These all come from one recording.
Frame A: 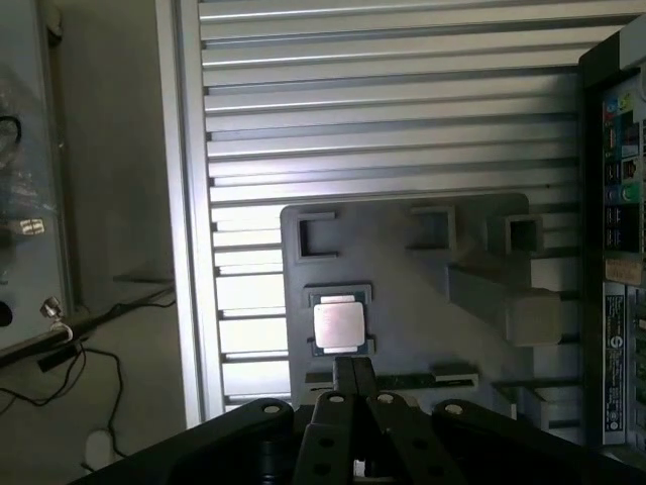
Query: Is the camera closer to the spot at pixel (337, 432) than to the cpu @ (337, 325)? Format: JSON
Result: {"answer": true}
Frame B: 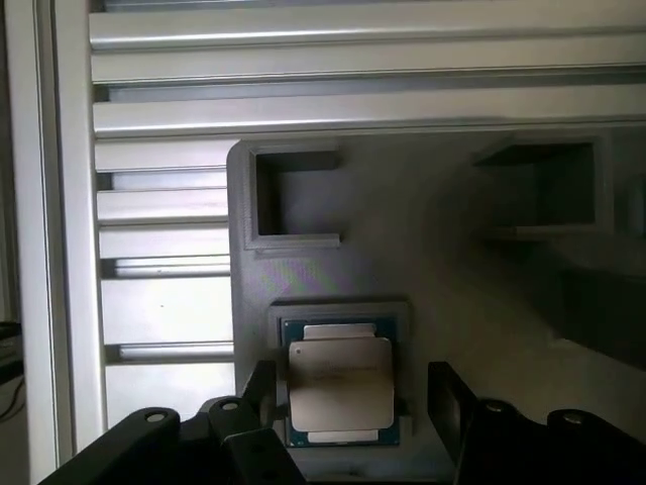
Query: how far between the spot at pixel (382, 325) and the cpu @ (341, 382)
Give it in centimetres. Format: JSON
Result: {"answer_cm": 2.8}
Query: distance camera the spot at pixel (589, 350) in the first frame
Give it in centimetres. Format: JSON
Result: {"answer_cm": 34.0}
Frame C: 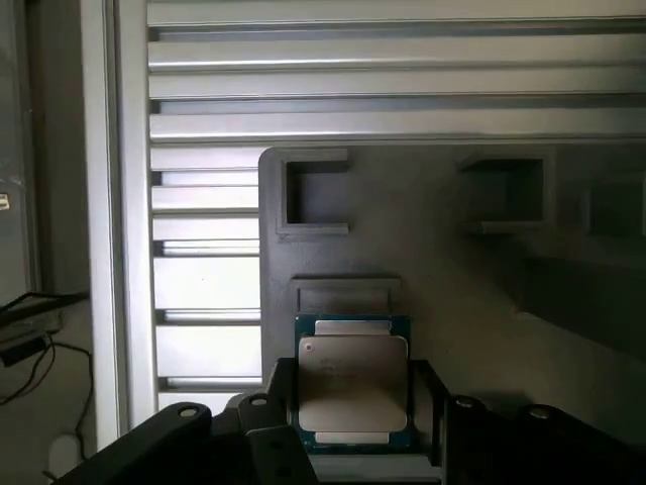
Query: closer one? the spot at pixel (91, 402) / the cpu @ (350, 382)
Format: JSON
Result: {"answer": "cpu @ (350, 382)"}
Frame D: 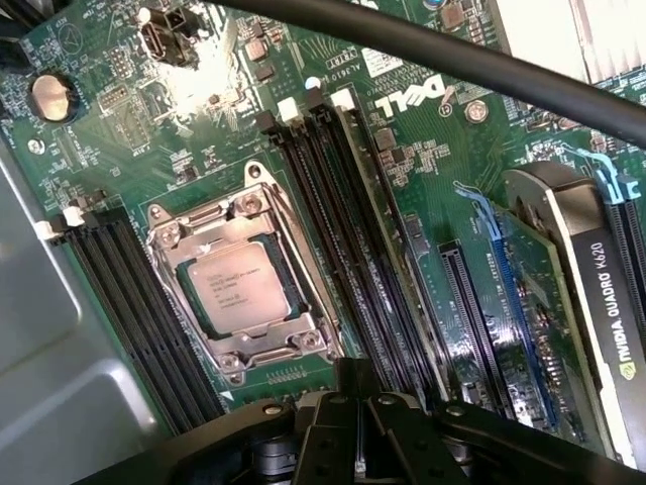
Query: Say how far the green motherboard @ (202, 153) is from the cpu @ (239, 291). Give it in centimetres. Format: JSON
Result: {"answer_cm": 6.5}
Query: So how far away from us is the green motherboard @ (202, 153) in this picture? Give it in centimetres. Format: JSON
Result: {"answer_cm": 17.9}
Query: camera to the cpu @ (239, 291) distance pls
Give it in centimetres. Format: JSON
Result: {"answer_cm": 18.5}
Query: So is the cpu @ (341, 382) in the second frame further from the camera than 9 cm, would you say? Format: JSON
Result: {"answer": true}
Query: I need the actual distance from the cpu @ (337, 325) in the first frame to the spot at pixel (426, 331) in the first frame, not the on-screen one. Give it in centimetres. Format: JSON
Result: {"answer_cm": 8.1}
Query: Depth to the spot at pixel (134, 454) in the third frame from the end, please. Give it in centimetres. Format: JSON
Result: {"answer_cm": 8.0}
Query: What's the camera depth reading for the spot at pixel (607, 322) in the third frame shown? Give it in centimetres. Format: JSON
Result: {"answer_cm": 14.5}
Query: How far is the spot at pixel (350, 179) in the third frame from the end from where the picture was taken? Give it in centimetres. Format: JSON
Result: {"answer_cm": 17.2}
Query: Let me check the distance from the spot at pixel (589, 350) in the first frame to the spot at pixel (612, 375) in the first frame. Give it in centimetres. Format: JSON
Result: {"answer_cm": 2.5}
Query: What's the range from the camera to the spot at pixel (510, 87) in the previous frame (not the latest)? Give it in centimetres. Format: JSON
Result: {"answer_cm": 21.6}
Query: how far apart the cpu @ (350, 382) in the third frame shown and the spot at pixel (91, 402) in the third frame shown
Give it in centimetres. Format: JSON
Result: {"answer_cm": 119.6}
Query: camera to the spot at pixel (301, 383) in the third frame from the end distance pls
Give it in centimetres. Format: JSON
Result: {"answer_cm": 15.8}
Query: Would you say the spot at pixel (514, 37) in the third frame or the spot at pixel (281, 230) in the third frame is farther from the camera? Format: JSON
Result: {"answer": "spot at pixel (514, 37) in the third frame"}
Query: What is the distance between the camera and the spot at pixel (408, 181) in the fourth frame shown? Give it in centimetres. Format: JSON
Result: {"answer_cm": 16.4}
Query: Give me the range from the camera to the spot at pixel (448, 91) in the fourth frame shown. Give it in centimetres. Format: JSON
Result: {"answer_cm": 15.1}
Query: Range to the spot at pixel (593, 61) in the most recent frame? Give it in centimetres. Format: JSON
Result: {"answer_cm": 13.2}
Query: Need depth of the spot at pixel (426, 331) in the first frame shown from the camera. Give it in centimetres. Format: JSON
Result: {"answer_cm": 34.8}
